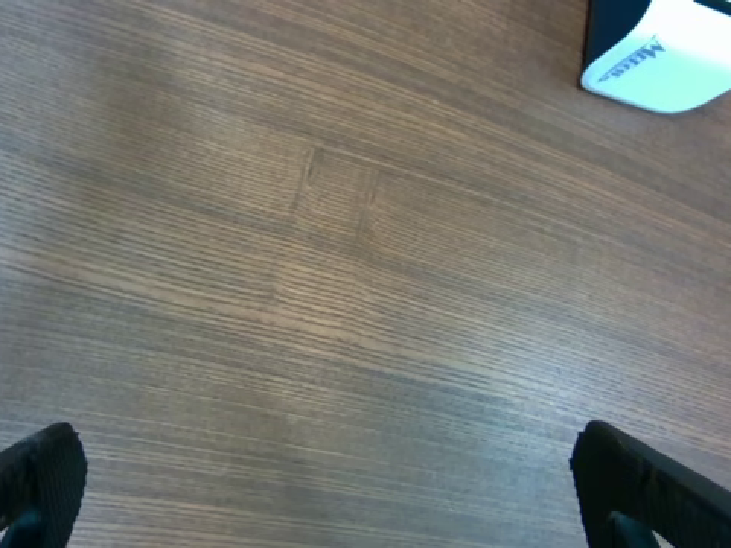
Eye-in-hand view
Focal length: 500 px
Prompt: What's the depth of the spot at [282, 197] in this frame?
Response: Around 9.7 in.

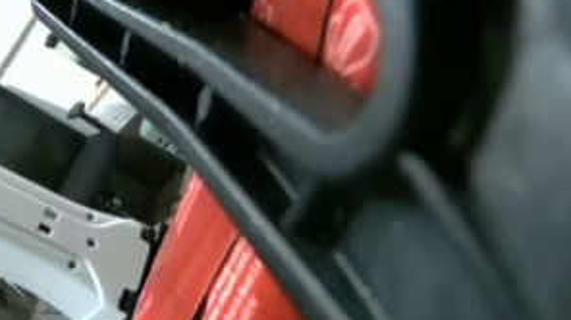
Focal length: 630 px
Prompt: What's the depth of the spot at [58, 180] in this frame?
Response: Around 112.3 in.

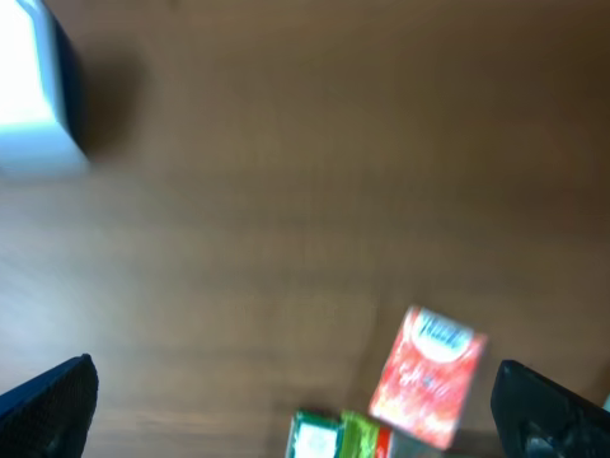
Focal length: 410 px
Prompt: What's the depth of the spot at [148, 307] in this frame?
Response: Around 11.9 in.

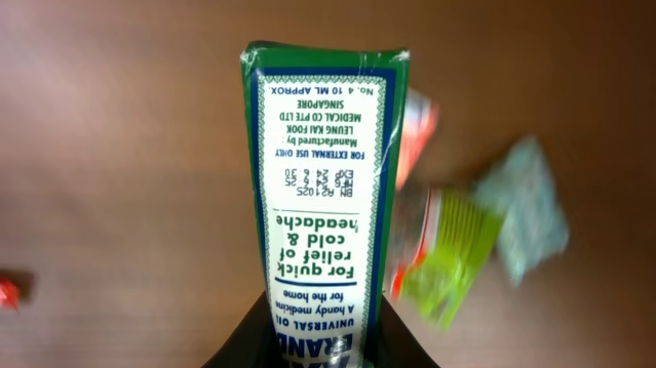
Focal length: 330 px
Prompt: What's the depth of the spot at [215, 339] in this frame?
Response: Around 14.4 in.

